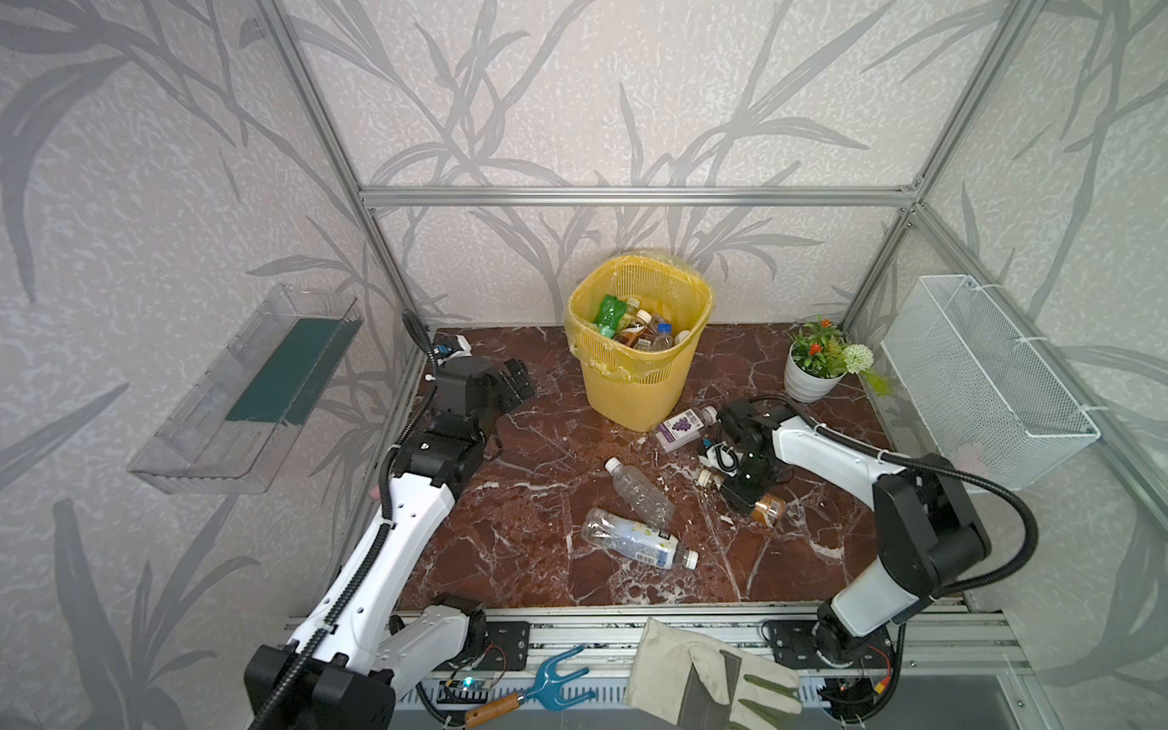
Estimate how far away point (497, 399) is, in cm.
66.8
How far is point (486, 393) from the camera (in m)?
0.582
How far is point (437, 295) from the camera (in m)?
1.190
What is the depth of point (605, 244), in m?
1.076
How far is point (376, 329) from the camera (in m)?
1.074
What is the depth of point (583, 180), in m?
0.958
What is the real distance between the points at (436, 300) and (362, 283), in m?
0.213
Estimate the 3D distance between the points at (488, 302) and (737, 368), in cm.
68.4
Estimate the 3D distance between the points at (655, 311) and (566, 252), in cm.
27.2
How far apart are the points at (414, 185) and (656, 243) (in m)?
0.548
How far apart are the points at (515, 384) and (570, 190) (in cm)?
48.7
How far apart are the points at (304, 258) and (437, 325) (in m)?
0.446
